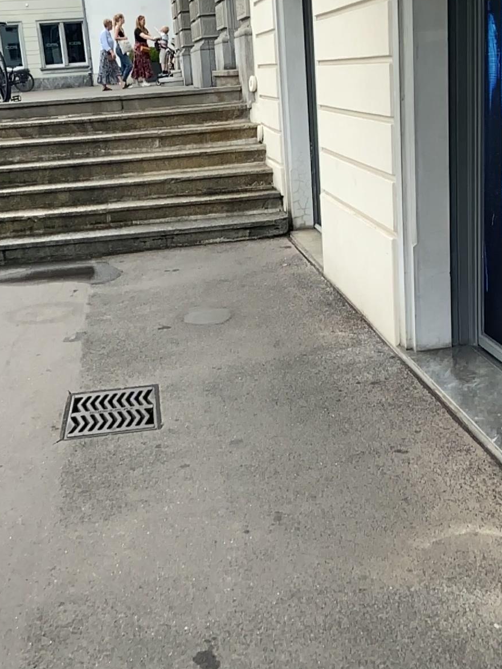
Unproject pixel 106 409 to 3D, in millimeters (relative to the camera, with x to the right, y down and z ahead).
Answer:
(-630, 324, 3995)

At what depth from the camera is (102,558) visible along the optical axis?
9.17 ft

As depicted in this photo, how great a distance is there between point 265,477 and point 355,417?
0.62 meters

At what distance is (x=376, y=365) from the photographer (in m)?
4.29

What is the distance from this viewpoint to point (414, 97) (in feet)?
13.4

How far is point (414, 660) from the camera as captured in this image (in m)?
2.22

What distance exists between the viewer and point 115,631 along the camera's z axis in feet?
7.98

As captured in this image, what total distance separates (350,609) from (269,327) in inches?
105

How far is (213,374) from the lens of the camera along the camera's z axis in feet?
14.2

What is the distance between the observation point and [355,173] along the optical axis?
487cm

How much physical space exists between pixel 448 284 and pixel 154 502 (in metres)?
1.93

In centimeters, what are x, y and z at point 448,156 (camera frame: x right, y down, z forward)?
(92, -82, 418)

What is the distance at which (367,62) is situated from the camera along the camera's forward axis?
174 inches

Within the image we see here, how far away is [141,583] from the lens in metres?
2.64

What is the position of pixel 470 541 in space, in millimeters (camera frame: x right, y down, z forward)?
(646, 608, 2717)
